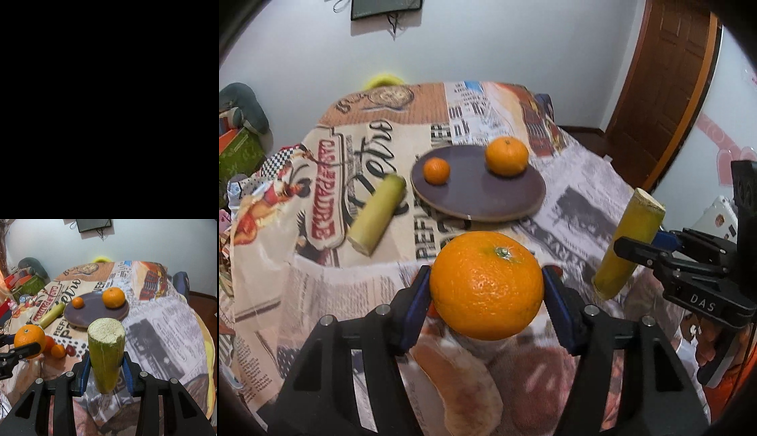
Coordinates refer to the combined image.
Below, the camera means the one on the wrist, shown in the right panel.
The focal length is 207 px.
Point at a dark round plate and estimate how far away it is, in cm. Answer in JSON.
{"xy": [478, 198], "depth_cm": 27.6}
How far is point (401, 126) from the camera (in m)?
0.390
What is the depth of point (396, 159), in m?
0.327
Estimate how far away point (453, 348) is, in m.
0.141
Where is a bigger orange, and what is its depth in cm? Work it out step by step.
Position in the image: (507, 156)
Edges: (485, 158), (528, 156)
Span in pixels = √((528 − 485)² + (158 − 156)²) = 43 px
True span ≈ 6.6 cm
Depth = focal length × true span ÷ span in pixels = 207 × 6.6 ÷ 43 = 31.8 cm
